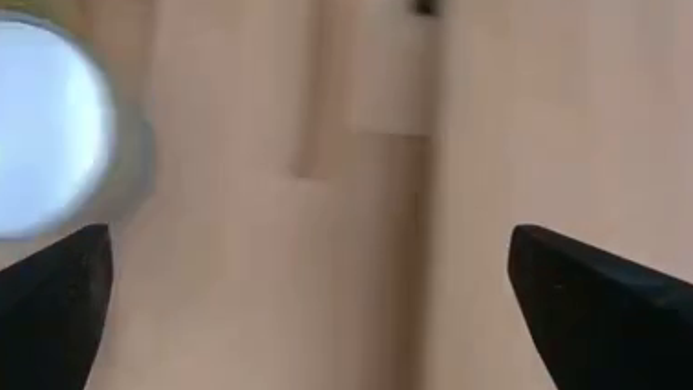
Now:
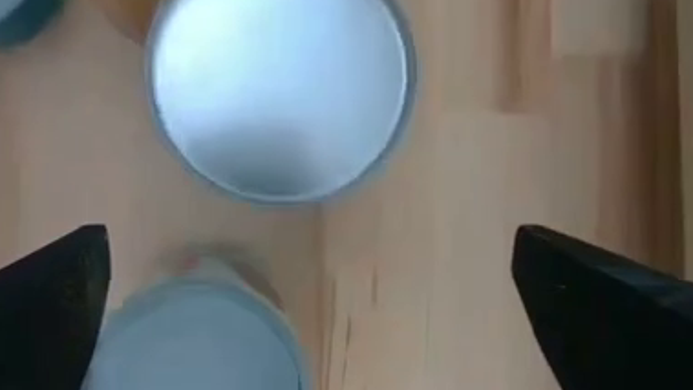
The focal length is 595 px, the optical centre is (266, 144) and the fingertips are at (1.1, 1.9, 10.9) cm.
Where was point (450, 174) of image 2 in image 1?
[242, 229]
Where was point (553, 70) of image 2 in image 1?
[348, 142]
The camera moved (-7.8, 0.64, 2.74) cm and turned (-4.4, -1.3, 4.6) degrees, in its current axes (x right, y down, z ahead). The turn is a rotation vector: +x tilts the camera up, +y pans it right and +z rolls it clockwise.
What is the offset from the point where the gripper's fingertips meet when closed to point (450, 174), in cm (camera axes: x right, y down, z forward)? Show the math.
Same point in image 1: (242, 229)
Lens distortion: small
Corrected for the turn = (242, 229) rotated by (4.4, 1.3, -4.6) degrees = (261, 184)
Parallax in x = 261 − 450 = -189 px
Pixels from centre = 261 − 266 = -5 px
Depth = (focal length × move right − pixels from centre × move ahead) / parallax = (595 × (-7.8) − (-5) × 2.74) / (-189) = (-4641 − (-13.7)) / (-189) = -4627.3 / (-189) = 24.5 cm
Right of the camera = (x − centre x) × depth / focal length = (450 − 266) × 24.5 / 595 = 7.6 cm
Down from the camera = (y − centre y) × depth / focal length = (174 − 144) × 24.5 / 595 = 1.2 cm
From the fingertips = (right, down, depth) − fingertips = (7.6, 1.2, 24.5) − (1.1, 1.9, 10.9) = (6.5, -0.7, 13.6) cm
If I closed now, would that point be between the fingertips? no
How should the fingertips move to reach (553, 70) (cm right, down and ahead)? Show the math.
Same point in image 1: (348, 142)
Lens distortion: small
Corrected for the turn = (348, 142) rotated by (4.4, 1.3, -4.6) degrees = (360, 89)
Parallax in x = 360 − 553 = -193 px
Pixels from centre = 360 − 266 = 94 px
Depth = (focal length × move right − pixels from centre × move ahead) / parallax = (595 × (-7.8) − 94 × 2.74) / (-193) = (-4641 − 257.56) / (-193) = -4898.56 / (-193) = 25.4 cm
Right of the camera ≈ 12.4 cm
Down from the camera ≈ -3.2 cm
From the fingertips = (right, down, depth) − fingertips = (12.4, -3.2, 25.4) − (1.1, 1.9, 10.9) = (11.3, -5.1, 14.5) cm
If I closed now, would that point be between the fingertips? no
